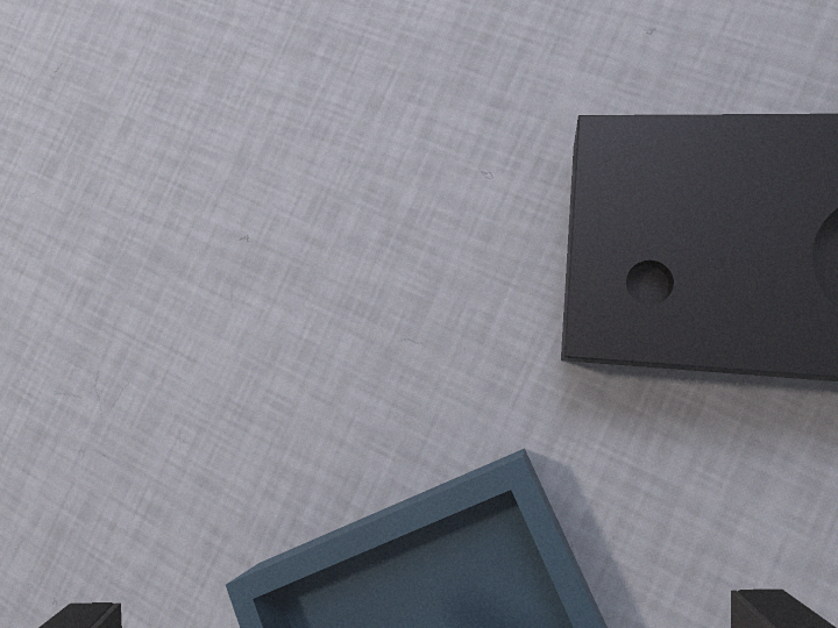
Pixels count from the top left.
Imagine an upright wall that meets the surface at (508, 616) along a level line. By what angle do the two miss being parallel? About 90°.
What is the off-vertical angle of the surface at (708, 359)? About 89°.
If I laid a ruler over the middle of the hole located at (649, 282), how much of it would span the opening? About 12 millimetres.
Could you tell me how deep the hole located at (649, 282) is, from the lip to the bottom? About 6 millimetres.
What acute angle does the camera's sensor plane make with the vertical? About 77°.
